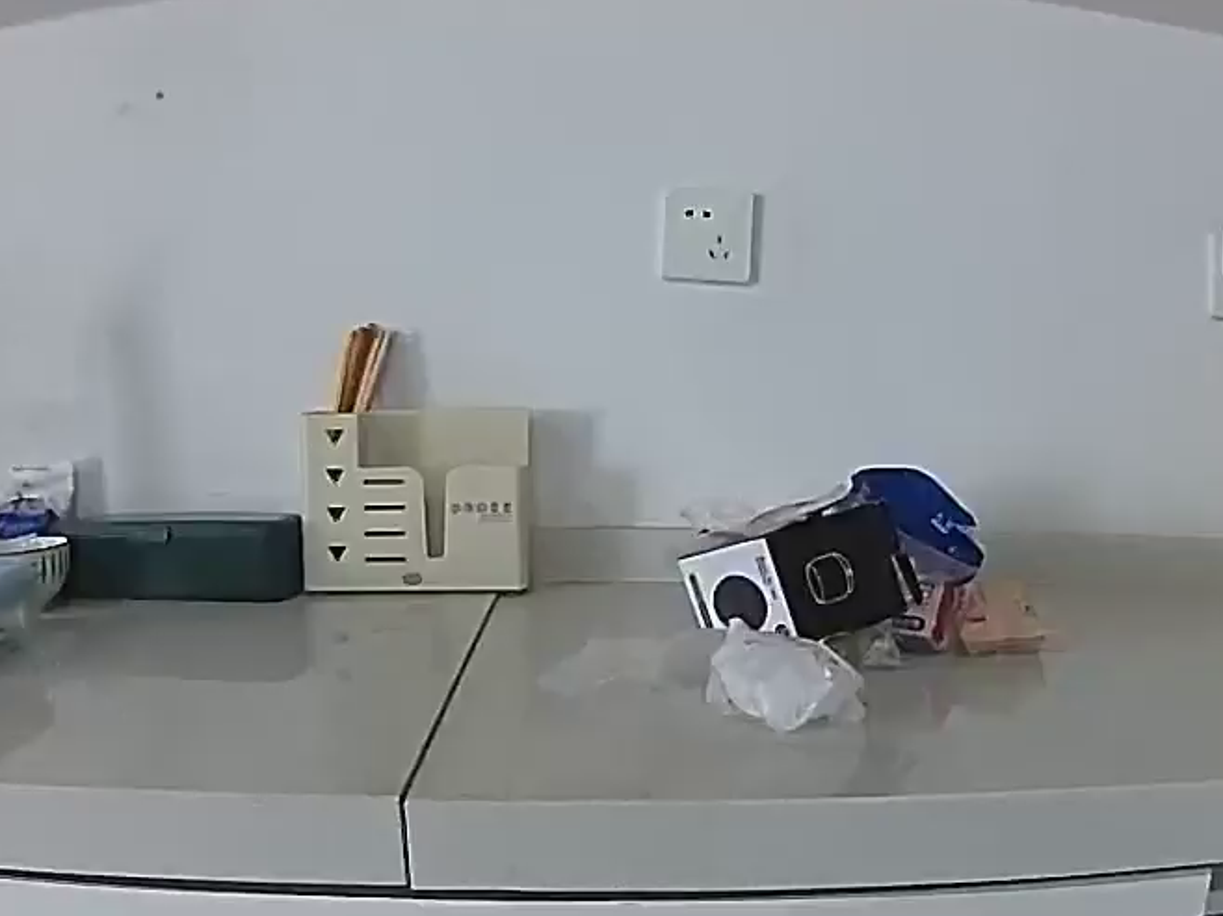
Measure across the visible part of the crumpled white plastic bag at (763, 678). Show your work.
Physical span ≈ 9.2 cm
Endpoints: (708, 665), (863, 704)
Span in the image = √((863 - 708)² + (704 - 665)²) = 160 px
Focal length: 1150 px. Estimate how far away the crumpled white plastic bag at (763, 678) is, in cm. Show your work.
Distance from the camera = focal length · physical span / span in the image = 1150 · 9.2 / 160 = 66.1 cm
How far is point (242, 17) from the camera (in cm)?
97.6
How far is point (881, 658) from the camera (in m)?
0.782
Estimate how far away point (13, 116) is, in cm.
96.8
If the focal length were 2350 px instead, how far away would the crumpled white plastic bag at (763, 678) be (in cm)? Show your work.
Distance from the camera = focal length · physical span / span in the image = 2350 · 9.2 / 160 = 135.1 cm
